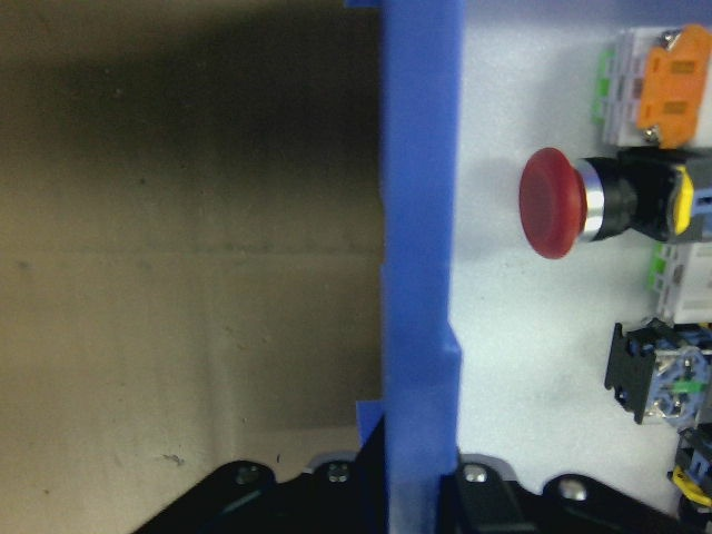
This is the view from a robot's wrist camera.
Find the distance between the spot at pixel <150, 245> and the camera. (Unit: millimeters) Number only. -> 252
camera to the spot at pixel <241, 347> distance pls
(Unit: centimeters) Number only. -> 27.6
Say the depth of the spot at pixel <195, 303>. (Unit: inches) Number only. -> 10.4
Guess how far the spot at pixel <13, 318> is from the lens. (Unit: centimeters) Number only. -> 25.9
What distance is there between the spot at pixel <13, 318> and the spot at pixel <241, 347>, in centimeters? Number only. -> 11.4
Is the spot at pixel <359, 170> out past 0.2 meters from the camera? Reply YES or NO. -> YES
